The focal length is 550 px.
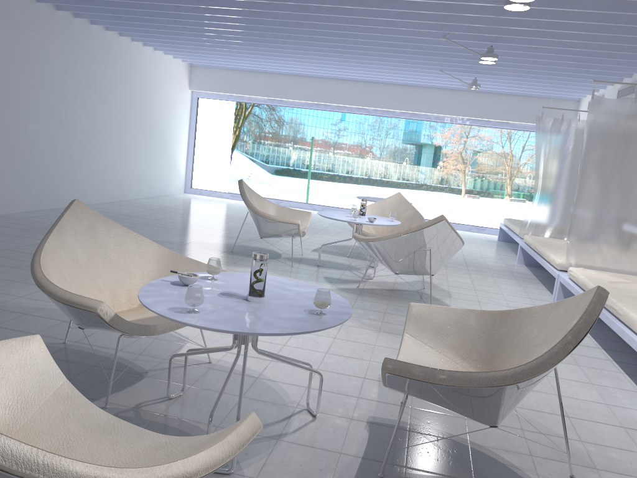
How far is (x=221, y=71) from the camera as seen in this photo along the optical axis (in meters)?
10.4

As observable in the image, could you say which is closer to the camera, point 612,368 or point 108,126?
point 612,368

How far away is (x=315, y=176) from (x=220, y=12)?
6.30 metres

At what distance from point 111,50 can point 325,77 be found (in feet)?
12.3

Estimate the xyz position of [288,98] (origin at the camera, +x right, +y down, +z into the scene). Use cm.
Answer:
(-55, -260, 1023)

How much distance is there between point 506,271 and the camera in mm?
6414

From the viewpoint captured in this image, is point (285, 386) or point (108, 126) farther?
point (108, 126)

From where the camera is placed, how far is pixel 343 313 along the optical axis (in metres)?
2.08

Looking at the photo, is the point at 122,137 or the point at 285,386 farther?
the point at 122,137

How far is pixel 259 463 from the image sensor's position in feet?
6.51

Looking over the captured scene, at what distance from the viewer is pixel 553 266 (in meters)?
5.30

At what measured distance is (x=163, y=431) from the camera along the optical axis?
212cm

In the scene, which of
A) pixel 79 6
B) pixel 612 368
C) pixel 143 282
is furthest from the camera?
pixel 79 6

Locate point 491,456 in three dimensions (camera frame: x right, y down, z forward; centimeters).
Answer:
(70, 87, 222)

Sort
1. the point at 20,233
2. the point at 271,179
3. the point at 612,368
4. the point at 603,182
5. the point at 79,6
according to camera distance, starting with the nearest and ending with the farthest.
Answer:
1. the point at 612,368
2. the point at 603,182
3. the point at 20,233
4. the point at 79,6
5. the point at 271,179

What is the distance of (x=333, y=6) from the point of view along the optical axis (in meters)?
5.10

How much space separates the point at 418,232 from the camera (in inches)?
167

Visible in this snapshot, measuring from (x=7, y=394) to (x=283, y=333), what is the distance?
0.80 m

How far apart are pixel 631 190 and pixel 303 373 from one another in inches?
137

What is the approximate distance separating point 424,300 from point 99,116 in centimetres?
568

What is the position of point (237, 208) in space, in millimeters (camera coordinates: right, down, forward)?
(-1392, -517, 9462)

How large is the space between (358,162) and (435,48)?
5365 millimetres

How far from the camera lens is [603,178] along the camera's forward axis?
4724 millimetres
